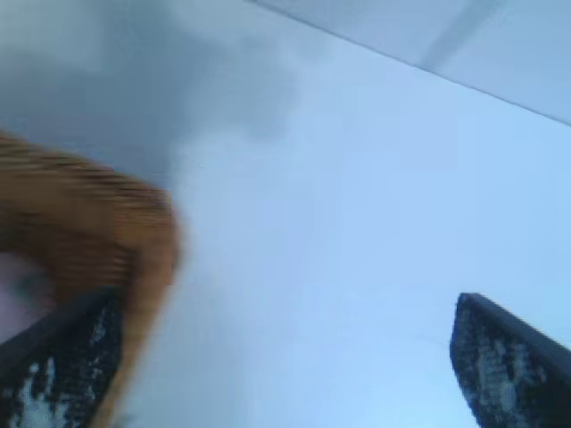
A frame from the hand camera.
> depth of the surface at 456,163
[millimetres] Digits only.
318
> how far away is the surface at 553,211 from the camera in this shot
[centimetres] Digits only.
31.6
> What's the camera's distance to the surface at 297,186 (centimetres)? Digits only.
31.4
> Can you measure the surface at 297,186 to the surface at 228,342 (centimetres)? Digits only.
11.4
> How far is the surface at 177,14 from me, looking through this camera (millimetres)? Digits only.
323
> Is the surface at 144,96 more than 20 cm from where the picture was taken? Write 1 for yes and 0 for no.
1
